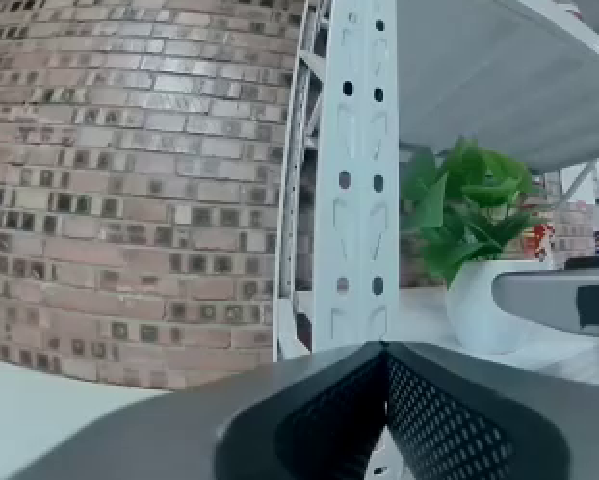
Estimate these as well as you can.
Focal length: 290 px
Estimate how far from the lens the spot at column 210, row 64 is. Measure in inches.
around 30.4 in
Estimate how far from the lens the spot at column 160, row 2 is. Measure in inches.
around 29.9 in
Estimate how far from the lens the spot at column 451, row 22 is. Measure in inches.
around 10.8 in
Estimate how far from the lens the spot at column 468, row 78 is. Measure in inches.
around 15.4 in
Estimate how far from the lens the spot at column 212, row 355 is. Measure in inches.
around 29.3 in
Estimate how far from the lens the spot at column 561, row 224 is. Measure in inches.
around 34.3 in
